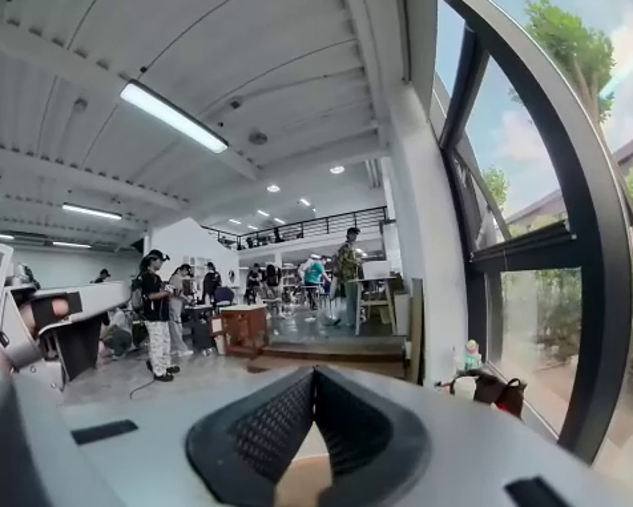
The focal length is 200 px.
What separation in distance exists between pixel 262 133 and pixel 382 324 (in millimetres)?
2960

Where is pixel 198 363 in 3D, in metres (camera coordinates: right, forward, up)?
(-1.668, 2.358, -1.528)

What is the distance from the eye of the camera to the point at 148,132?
5.944 ft

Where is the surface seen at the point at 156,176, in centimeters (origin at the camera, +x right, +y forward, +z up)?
(-255.9, 267.9, 128.8)

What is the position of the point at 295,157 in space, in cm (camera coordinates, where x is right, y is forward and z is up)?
(-29.7, 281.7, 139.7)

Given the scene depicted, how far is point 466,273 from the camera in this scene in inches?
41.41

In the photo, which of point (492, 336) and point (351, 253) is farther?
point (351, 253)

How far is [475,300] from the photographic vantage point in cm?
100.1

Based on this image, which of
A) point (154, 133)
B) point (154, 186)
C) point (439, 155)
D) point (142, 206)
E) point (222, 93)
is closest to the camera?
point (439, 155)

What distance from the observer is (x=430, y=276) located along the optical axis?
1138mm

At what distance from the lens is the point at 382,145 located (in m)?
2.38

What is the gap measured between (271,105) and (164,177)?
221.9 centimetres

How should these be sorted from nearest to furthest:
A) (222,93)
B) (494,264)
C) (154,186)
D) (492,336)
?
(494,264) < (492,336) < (222,93) < (154,186)

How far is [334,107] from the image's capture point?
6.464ft

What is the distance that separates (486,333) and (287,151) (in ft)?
9.71

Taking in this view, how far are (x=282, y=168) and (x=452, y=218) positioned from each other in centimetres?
245.5

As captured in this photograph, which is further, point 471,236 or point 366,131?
point 366,131

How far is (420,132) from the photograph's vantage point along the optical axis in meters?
1.25

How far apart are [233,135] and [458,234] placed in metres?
2.55

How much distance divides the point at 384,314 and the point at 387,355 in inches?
44.99

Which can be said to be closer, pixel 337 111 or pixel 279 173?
pixel 337 111

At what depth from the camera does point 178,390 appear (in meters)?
1.59

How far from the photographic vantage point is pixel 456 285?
1069 millimetres
